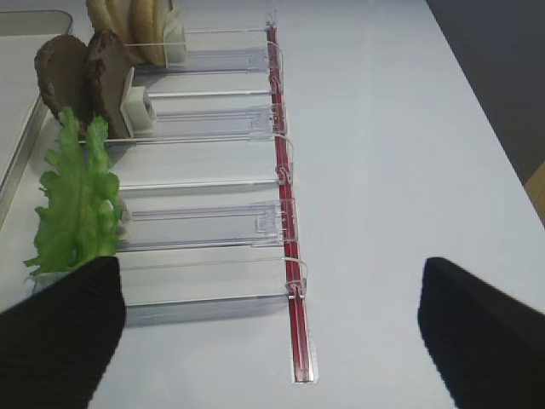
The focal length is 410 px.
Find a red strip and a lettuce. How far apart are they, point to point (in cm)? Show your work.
Red strip: at (286, 210), depth ≈ 34.2 cm
Lettuce: at (77, 200), depth ≈ 25.2 cm
Difference in the image plane ≈ 12.9 cm
Depth difference = 34.2 − 25.2 = 9.0 cm
Straight-line distance = √(difference in the image plane² + depth difference²) = √(12.9² + 9.0²) = 15.7 cm
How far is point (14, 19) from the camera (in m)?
0.48
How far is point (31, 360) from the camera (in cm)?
7.9
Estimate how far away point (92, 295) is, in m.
0.10
